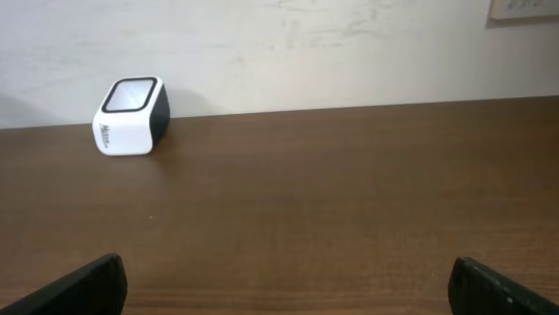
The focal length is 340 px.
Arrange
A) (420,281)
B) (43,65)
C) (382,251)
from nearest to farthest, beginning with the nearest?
(420,281), (382,251), (43,65)

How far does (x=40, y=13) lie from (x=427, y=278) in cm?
68.4

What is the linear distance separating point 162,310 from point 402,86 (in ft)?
1.735

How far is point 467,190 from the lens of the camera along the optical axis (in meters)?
0.391

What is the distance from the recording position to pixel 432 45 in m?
0.571

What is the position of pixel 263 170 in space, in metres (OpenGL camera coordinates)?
(-0.022, -0.018, -0.464)

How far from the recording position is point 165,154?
0.522 m

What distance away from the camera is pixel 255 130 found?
576 mm

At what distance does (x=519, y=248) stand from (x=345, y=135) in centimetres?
28.2

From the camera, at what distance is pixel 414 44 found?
57.1cm

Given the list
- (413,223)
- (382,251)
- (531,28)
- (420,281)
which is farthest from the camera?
(531,28)

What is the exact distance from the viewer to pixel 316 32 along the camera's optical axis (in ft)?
1.855

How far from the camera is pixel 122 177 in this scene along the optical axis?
475mm

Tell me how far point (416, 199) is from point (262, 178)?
19.2 centimetres

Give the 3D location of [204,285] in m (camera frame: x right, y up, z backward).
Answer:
(-0.067, -0.115, -0.304)

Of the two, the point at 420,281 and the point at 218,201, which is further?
the point at 218,201

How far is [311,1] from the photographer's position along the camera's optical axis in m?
0.541

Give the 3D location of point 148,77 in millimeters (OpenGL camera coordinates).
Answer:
(-222, 136, -569)

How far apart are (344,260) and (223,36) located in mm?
427

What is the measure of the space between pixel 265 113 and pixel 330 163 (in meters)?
0.215

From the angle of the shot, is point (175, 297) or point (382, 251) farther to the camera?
point (382, 251)

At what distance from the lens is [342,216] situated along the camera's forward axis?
37.1 cm

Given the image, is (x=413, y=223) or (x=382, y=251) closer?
(x=382, y=251)
